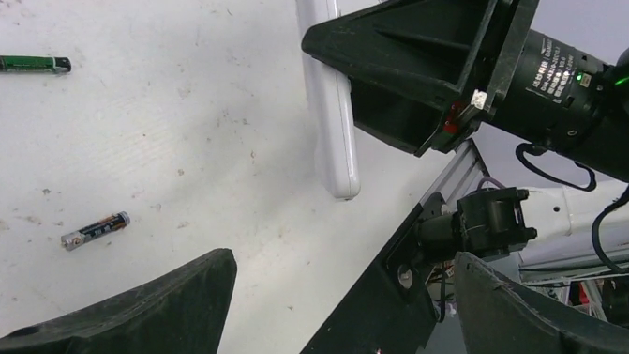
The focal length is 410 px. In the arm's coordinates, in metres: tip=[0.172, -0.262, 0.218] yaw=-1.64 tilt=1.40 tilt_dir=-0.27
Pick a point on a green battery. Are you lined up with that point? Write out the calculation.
Green battery: at (53, 65)
Spot straight below the gripper: (124, 318)
Offset right in the picture: about -0.087 m
Offset up in the picture: about 0.158 m
Picture right, in the arm's axes = (cos(yaw), sin(yaw)) = (cos(-1.64), sin(-1.64)) = (-0.069, -0.998)
Picture up, in the arm's axes = (-sin(yaw), cos(yaw)) = (0.998, -0.069)
Move = offset right * picture right + offset up * picture up = -0.087 * (-0.069, -0.998) + 0.158 * (0.998, -0.069) = (0.164, 0.076) m
New position = tip + move = (0.172, -0.262) + (0.164, 0.076) = (0.336, -0.186) m
Distance to move = sqrt(0.164^2 + 0.076^2) = 0.181 m
Lined up (within 0.02 m)? 0.181 >= 0.02, so no
